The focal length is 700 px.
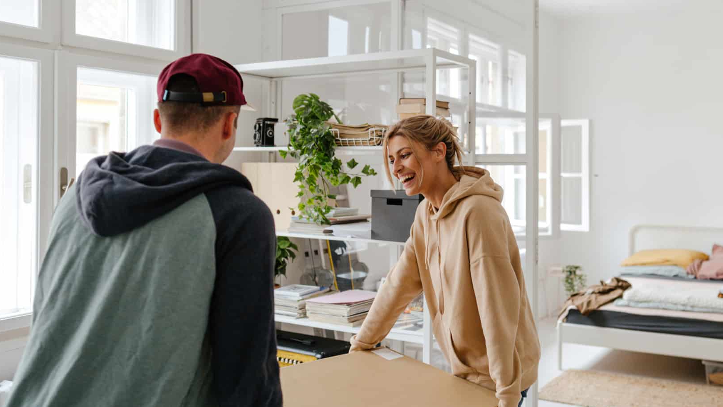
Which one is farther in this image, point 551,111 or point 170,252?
point 551,111

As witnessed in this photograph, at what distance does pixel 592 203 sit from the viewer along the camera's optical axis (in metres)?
7.24

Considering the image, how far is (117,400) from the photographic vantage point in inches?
41.8

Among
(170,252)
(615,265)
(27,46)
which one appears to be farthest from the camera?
(615,265)

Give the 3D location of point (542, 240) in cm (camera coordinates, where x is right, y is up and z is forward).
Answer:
(179, -36, 691)

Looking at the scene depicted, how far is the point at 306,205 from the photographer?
324cm

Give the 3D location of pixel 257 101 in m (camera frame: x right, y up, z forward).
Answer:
(-0.55, 0.54, 3.71)

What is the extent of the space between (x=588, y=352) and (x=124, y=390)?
5108 mm

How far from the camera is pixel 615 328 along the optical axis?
4835 millimetres

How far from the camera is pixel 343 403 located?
5.11ft

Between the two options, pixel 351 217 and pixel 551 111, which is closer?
pixel 351 217

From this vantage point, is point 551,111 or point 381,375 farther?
point 551,111

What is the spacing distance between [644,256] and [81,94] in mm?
5299

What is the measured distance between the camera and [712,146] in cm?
662

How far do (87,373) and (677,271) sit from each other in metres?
5.92

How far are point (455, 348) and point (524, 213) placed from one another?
1.48m

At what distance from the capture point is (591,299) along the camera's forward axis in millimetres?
5006

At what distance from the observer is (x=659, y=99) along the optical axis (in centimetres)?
688

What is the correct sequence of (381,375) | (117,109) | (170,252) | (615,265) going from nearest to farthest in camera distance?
(170,252)
(381,375)
(117,109)
(615,265)

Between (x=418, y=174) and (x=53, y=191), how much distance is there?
165cm

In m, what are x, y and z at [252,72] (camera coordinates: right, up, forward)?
(-0.54, 0.65, 3.51)

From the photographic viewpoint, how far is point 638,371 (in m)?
4.99

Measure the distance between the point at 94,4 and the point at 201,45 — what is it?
601 millimetres
